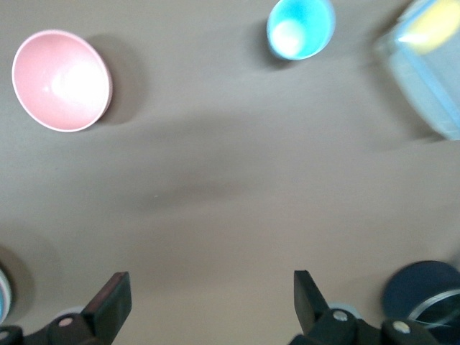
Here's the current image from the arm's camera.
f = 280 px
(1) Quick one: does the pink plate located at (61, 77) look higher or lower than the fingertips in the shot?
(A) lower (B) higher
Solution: (B)
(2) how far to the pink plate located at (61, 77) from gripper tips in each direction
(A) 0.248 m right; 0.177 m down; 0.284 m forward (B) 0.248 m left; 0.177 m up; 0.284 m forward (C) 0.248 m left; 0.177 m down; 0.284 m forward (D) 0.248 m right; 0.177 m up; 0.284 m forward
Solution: (B)
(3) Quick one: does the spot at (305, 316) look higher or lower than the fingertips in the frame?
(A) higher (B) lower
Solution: (B)
